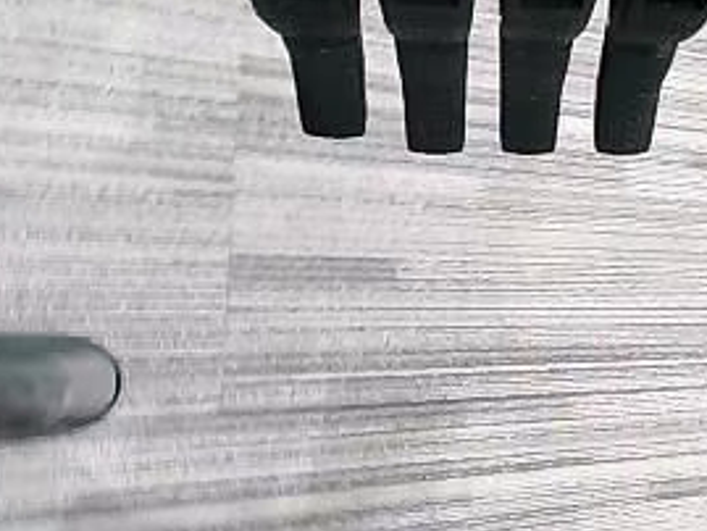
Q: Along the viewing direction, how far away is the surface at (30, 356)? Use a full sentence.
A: The z-distance from the camera to the surface at (30, 356) is 551 millimeters.
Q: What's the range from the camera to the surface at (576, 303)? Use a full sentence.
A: In this image, the depth of the surface at (576, 303) is roughly 659 millimeters.
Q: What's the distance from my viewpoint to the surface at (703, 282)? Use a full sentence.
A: The z-distance from the camera to the surface at (703, 282) is 693 millimeters.
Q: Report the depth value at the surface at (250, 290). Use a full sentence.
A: The distance from the camera to the surface at (250, 290) is 597 millimeters.
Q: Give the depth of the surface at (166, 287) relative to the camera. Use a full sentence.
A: The surface at (166, 287) is at a depth of 585 millimeters.
